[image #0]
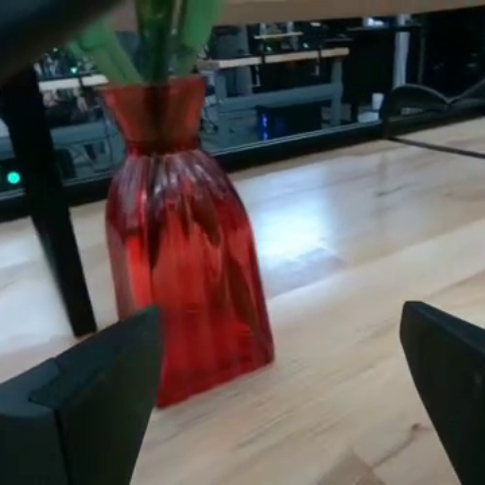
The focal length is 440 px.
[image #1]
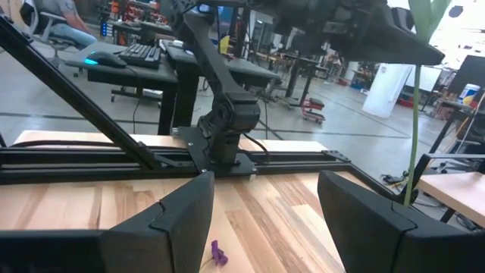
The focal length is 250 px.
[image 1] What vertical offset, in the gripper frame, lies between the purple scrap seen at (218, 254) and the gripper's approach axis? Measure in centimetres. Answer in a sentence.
In end-effector coordinates, the vertical delta from the gripper's pointing axis to the purple scrap seen at (218, 254) is 19.9 cm down.

